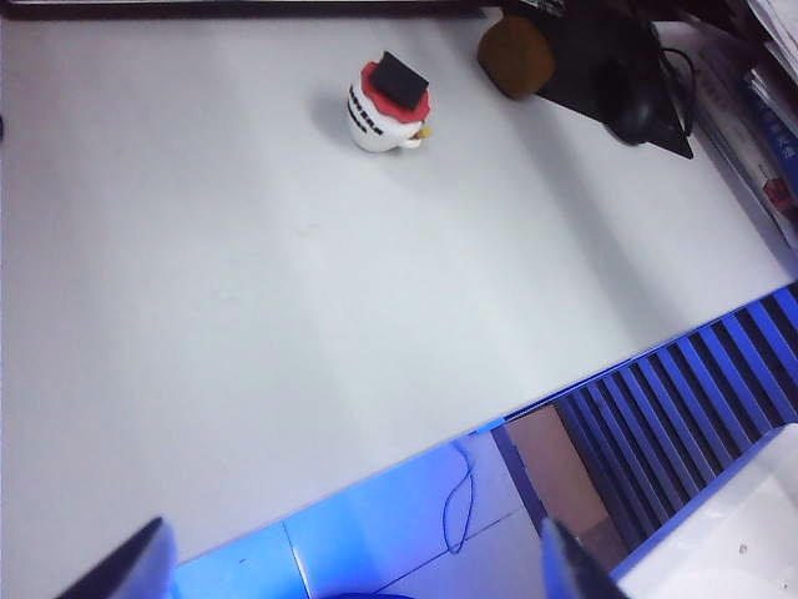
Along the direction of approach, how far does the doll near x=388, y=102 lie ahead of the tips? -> About 31.7 centimeters.
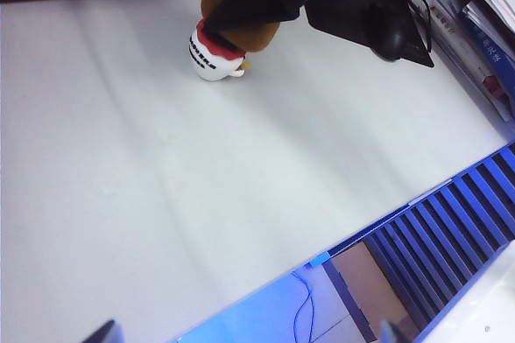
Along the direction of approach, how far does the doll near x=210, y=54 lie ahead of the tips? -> About 30.8 centimeters.
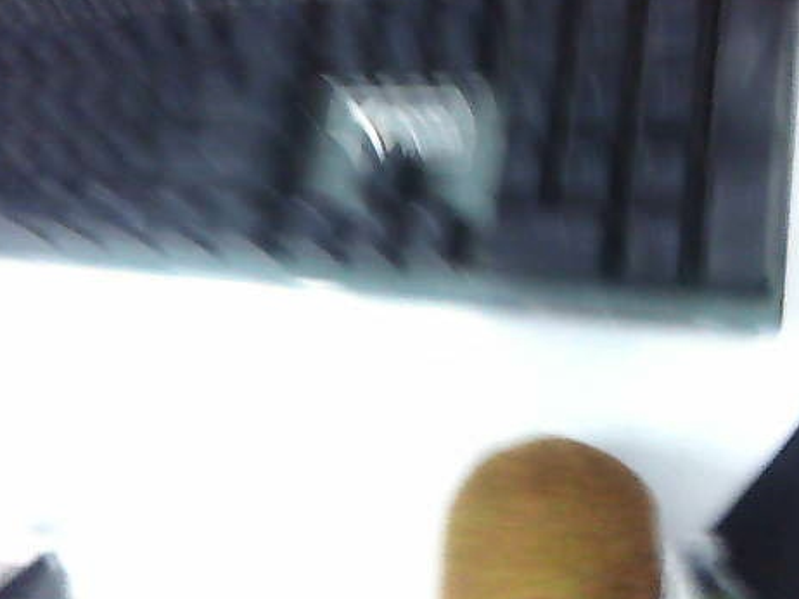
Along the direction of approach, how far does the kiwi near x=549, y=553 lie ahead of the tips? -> About 5.2 centimeters.
